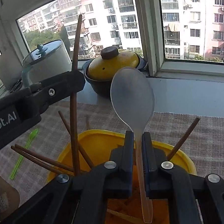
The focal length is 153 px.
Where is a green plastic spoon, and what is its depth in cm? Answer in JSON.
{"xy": [33, 135], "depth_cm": 35.6}
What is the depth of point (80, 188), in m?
0.061
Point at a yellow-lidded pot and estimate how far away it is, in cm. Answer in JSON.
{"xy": [114, 67], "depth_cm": 37.6}
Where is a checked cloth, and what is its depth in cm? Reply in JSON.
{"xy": [220, 136], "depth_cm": 28.0}
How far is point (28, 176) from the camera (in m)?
0.259
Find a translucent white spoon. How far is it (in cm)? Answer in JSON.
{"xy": [133, 96], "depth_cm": 12.0}
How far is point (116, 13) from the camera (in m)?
0.432
